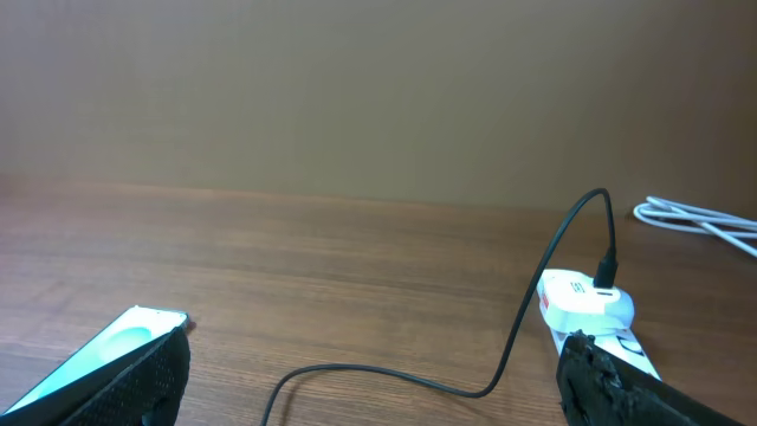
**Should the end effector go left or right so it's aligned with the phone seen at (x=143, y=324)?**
Left

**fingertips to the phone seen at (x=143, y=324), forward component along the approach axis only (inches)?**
8.3 inches

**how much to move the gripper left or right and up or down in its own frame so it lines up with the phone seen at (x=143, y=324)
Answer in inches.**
Left: 8.7 inches and down: 6.9 inches

